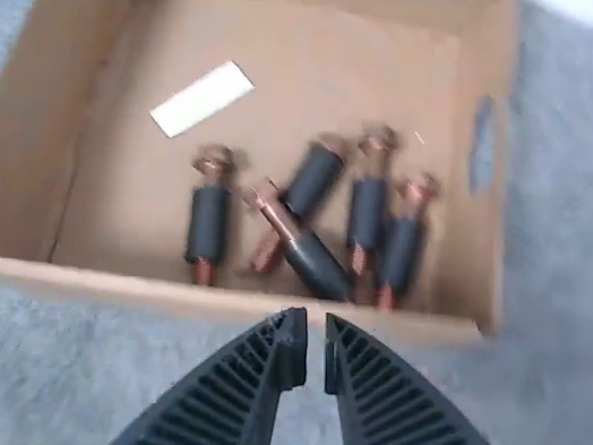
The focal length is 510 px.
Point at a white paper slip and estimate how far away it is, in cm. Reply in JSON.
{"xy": [203, 97], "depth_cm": 26.7}
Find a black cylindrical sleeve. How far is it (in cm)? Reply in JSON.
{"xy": [368, 208], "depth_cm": 24.0}
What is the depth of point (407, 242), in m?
0.240
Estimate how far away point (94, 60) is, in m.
0.242
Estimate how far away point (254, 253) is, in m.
0.246
